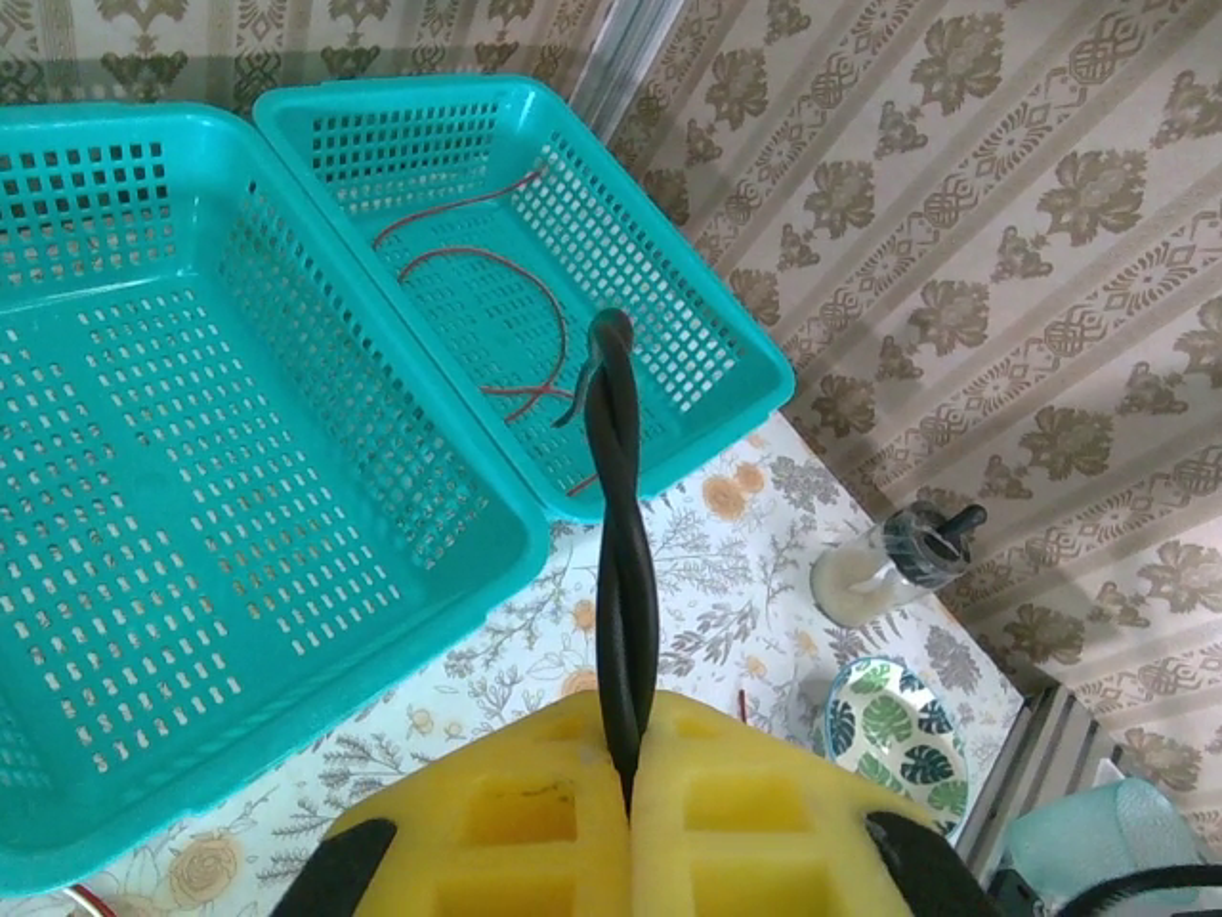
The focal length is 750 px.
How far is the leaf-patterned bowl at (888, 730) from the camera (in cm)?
50.6
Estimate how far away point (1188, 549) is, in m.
0.579
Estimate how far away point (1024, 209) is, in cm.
56.3
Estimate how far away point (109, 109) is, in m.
0.406
